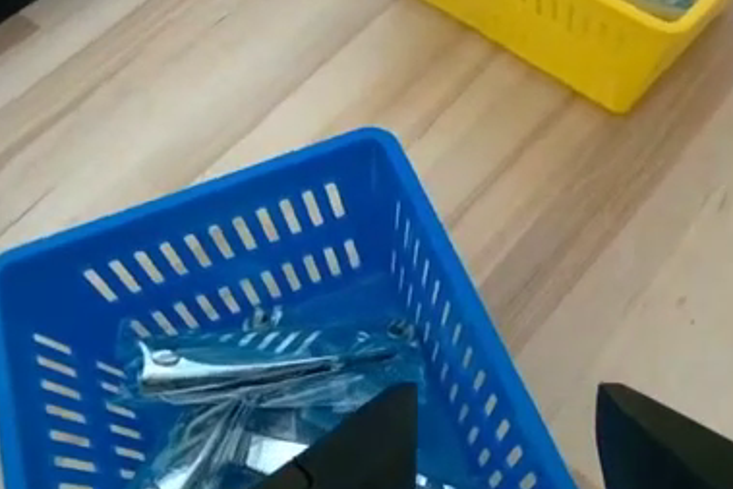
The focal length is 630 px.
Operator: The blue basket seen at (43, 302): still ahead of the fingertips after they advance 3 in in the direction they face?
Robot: no
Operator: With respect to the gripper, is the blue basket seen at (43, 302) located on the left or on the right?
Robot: left
